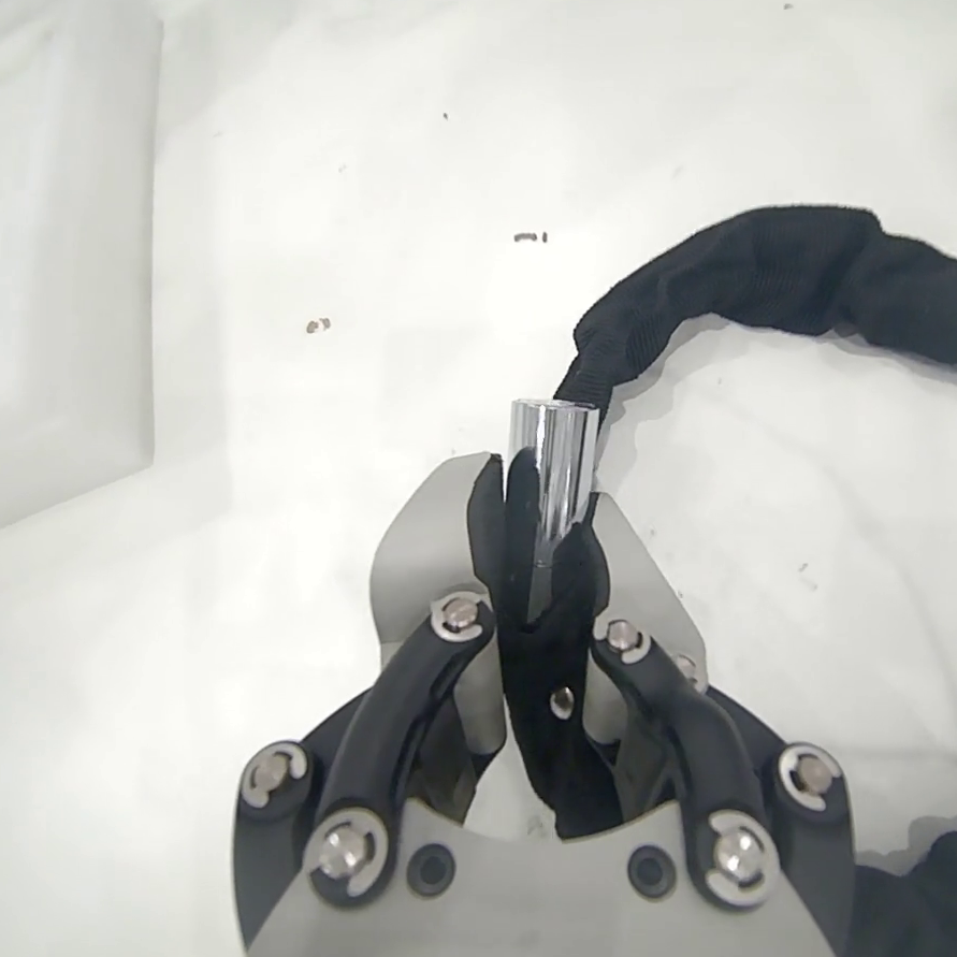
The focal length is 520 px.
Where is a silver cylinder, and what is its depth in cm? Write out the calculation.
Pixel: (552, 446)
Edge pixels: (538, 614), (557, 400)
Apparent span = sqrt((557 - 538)**2 + (614 - 400)**2) = 215 px
Physical span ~ 4.6 cm
Distance from the camera = focal length * physical span / apparent span = 520 * 4.6 / 215 = 11.1 cm
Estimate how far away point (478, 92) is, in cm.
20.3
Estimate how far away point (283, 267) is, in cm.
18.9
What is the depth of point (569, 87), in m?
0.196
